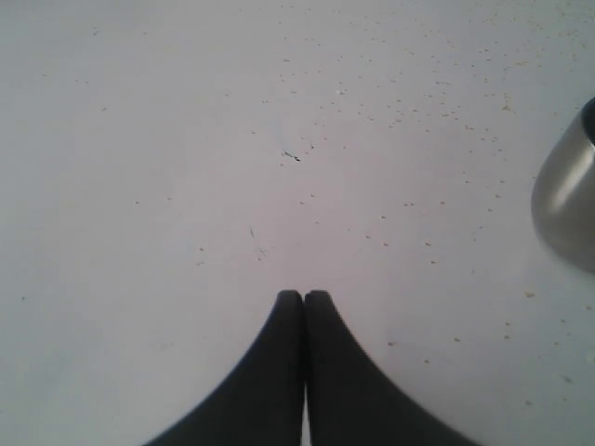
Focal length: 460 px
How far does the camera sit from the point at [274, 427]?
[A] 4 cm
[B] 6 cm
B
Could you estimate how far the point at [461, 393] is from the camera?
[A] 12 cm
[B] 21 cm
B
Tell me whether the point at [377, 240] is closer to the camera than the point at [512, 40].
[A] Yes
[B] No
A
What's the depth of the point at [591, 220] in this frame?
[A] 22 cm
[B] 14 cm
A
